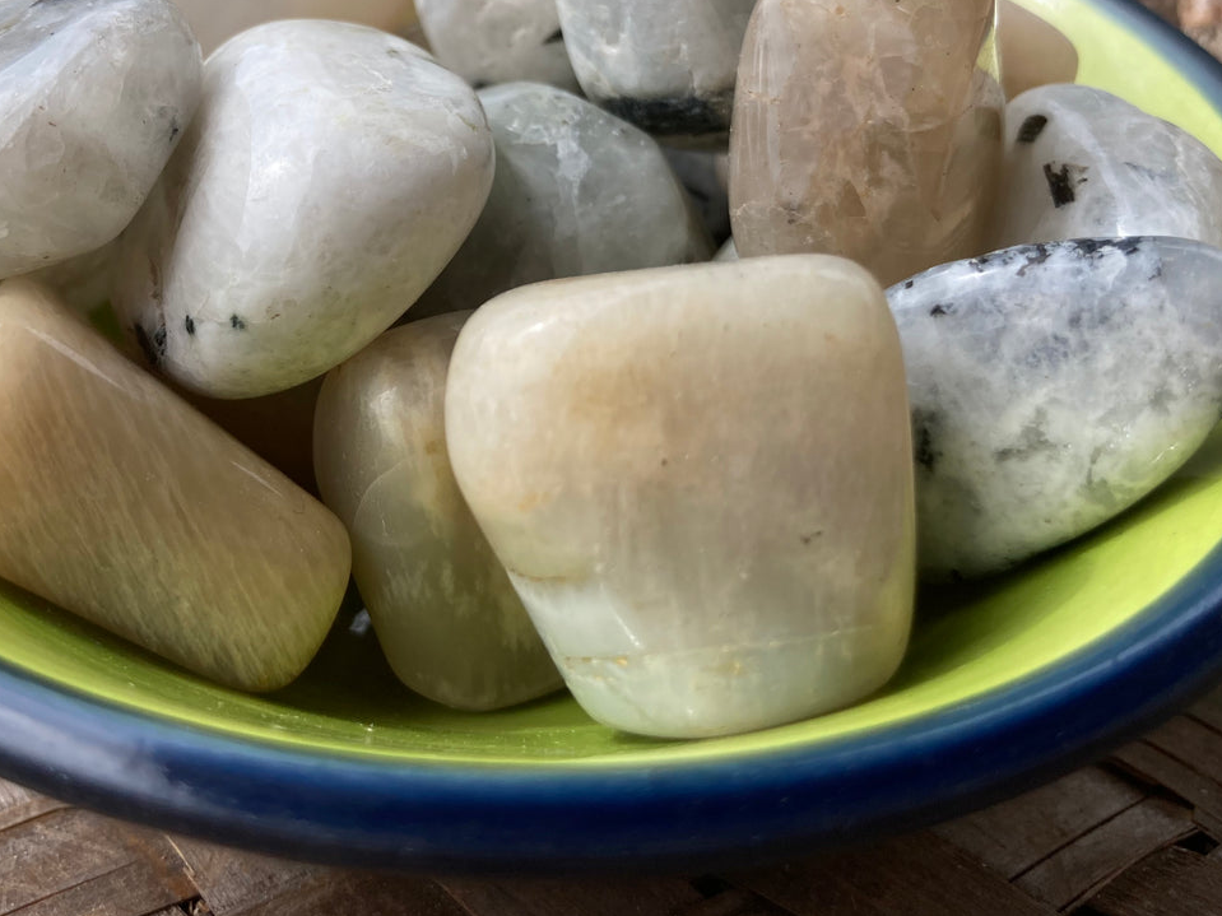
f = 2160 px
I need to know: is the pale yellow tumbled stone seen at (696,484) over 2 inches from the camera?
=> Yes
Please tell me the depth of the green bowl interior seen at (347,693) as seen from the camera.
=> 12.4 centimetres
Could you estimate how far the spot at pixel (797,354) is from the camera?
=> 10.8 centimetres
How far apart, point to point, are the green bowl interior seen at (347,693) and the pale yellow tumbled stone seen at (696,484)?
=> 2.8 centimetres
